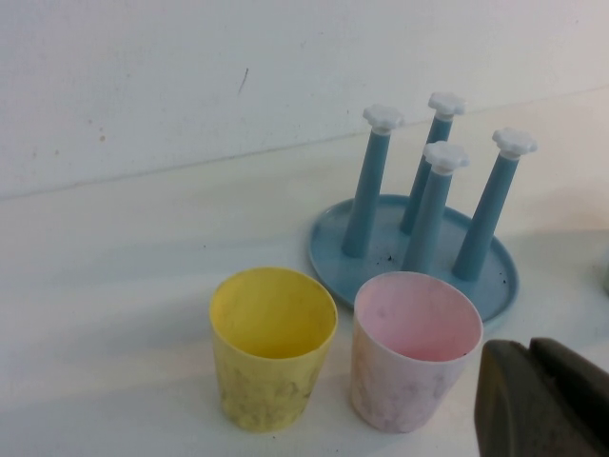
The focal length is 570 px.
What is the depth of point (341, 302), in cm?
47.3
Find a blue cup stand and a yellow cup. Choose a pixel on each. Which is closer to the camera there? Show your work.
Blue cup stand: pixel (419, 239), depth ≈ 46.6 cm
Yellow cup: pixel (273, 346), depth ≈ 38.8 cm
Comparison: 38.8 < 46.6
Answer: yellow cup
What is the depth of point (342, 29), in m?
0.590
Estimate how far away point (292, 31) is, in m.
0.562
